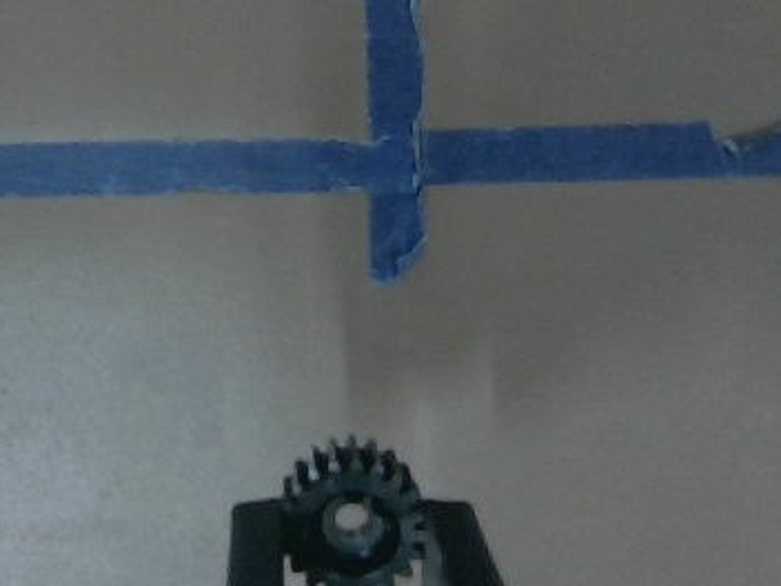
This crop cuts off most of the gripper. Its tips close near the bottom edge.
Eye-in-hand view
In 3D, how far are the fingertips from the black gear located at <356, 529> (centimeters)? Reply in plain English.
Right now, the black gear located at <356, 529> is 1.1 cm from the gripper tips.
